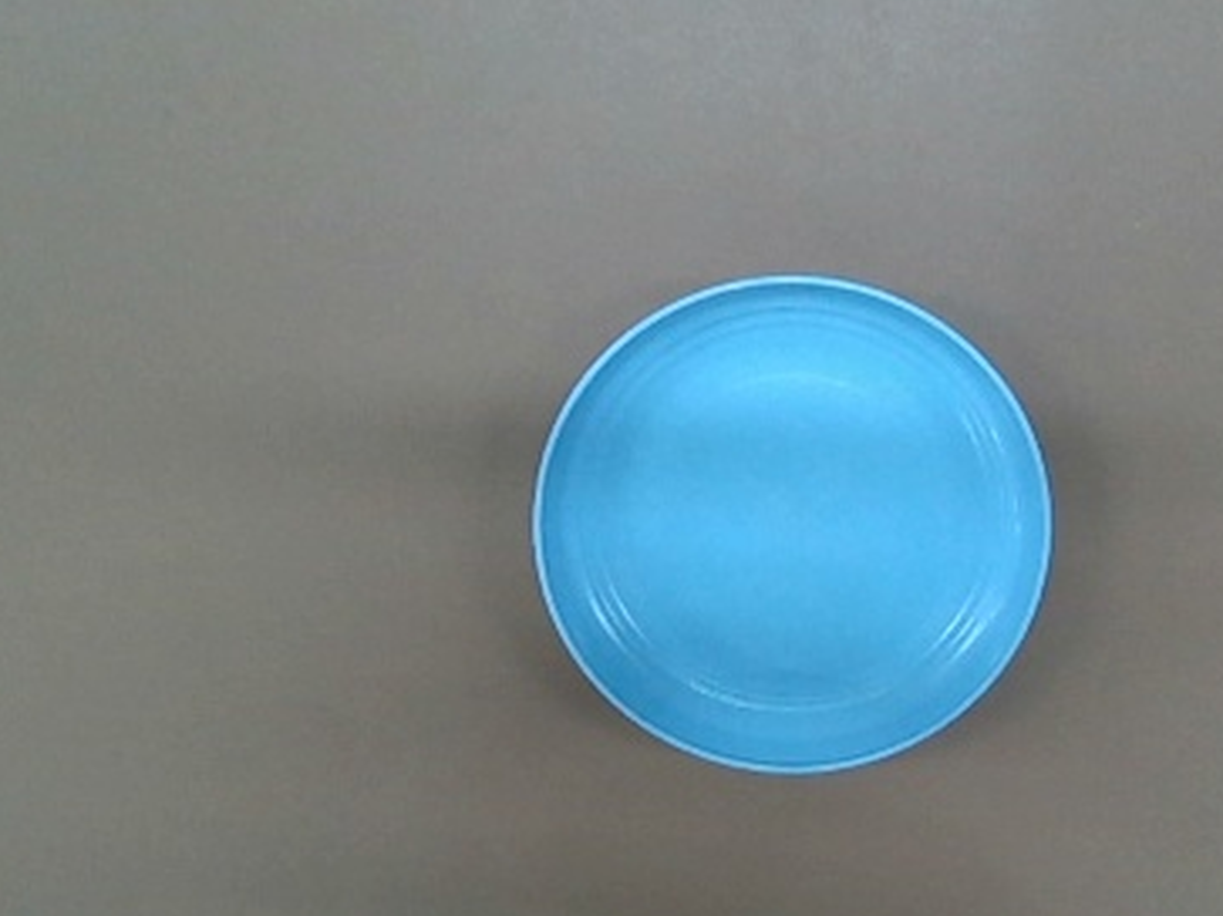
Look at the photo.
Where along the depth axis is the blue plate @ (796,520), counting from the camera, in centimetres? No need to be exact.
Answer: about 52 cm
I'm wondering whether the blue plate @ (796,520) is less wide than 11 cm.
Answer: no
